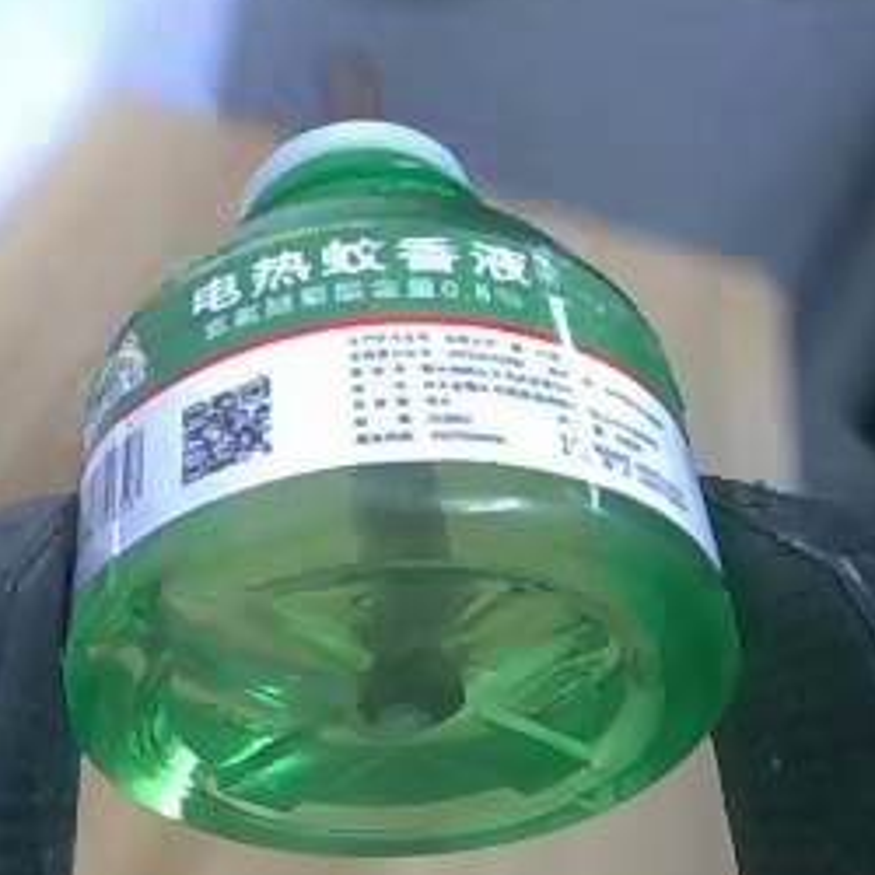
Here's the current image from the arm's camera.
From this photo, how wide is the green bottle?
[A] 0.07 m
[B] 0.04 m
B
distance camera the green bottle
[A] 0.08 m
[B] 0.13 m
A
What would the green bottle measure tip to tip?
[A] 0.04 m
[B] 0.06 m
B
